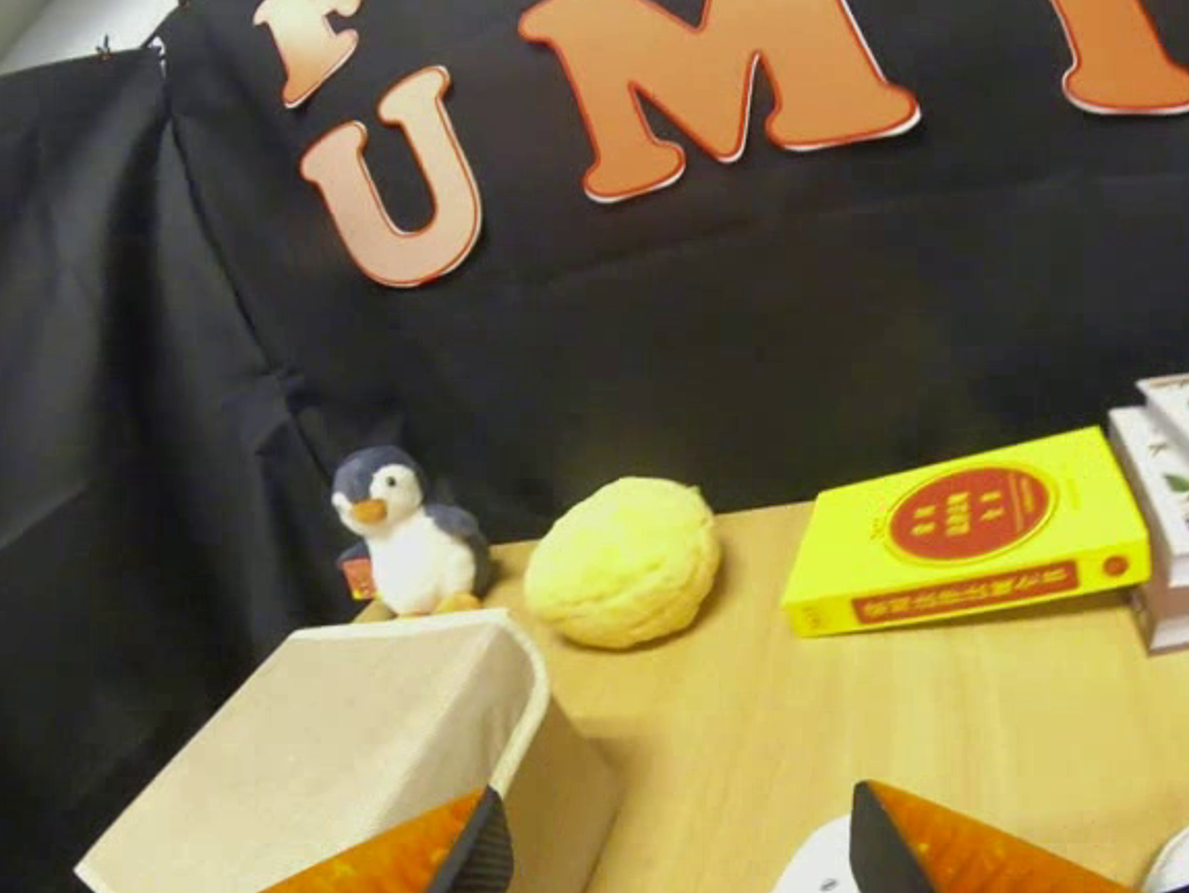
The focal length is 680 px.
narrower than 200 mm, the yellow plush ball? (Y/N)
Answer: Y
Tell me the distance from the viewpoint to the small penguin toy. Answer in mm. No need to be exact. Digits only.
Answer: 668
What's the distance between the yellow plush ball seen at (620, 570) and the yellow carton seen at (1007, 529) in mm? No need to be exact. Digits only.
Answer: 287
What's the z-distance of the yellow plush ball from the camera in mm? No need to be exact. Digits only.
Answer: 514
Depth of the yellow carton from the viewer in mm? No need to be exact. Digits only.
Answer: 435
